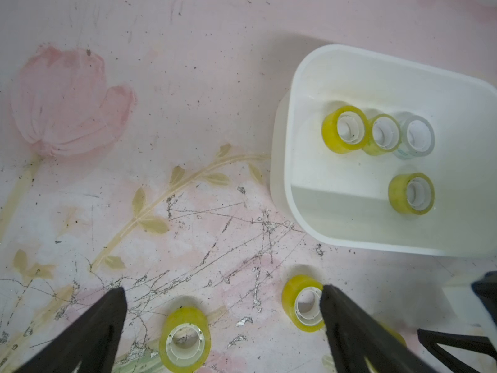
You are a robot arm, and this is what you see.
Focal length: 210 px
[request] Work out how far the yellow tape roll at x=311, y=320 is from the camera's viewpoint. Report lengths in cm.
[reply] 21.5cm
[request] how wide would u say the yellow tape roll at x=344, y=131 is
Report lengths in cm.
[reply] 5.1cm
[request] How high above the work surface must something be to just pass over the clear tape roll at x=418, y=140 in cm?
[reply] 2.2cm
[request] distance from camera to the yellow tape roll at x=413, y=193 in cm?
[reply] 24.9cm
